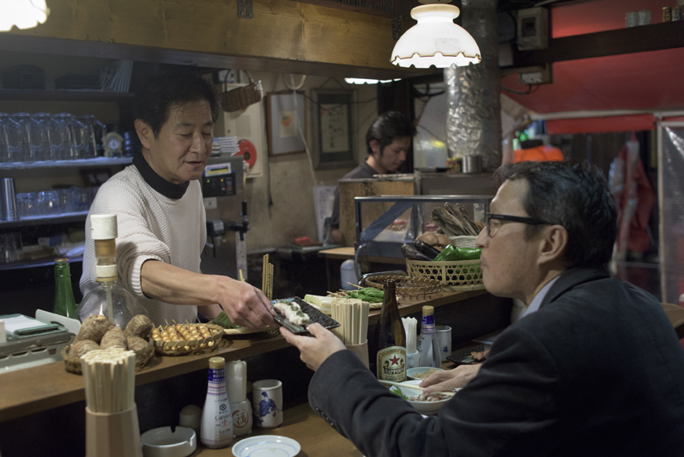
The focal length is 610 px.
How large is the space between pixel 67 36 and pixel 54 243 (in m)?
3.36

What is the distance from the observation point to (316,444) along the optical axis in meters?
1.79

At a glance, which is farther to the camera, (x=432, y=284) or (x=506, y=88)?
(x=506, y=88)

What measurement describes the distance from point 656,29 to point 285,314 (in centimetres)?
473

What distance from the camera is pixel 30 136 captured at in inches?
184

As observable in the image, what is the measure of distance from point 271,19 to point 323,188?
4687 millimetres

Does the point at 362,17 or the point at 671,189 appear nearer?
the point at 362,17

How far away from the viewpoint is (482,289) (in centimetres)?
273

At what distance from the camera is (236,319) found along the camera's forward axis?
181cm

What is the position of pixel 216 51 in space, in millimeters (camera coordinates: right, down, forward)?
(-467, -661, 2266)

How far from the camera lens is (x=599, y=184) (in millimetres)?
1460

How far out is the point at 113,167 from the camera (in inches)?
210

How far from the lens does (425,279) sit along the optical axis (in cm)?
264

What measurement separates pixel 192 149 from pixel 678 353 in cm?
177

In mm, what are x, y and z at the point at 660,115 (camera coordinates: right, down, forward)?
(3303, -1171, 6330)

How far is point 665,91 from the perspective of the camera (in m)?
6.48

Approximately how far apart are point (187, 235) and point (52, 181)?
315 centimetres

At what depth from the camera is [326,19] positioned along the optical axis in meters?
2.62

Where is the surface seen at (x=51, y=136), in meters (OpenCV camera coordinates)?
(-2.28, -0.72, 4.77)

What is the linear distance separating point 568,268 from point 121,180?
1.68 meters

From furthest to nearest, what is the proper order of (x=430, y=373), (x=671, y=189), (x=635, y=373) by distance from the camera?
(x=671, y=189) > (x=430, y=373) > (x=635, y=373)

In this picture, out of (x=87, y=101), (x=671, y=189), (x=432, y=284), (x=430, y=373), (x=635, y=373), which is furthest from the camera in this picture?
(x=671, y=189)

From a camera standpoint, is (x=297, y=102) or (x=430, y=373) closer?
(x=430, y=373)
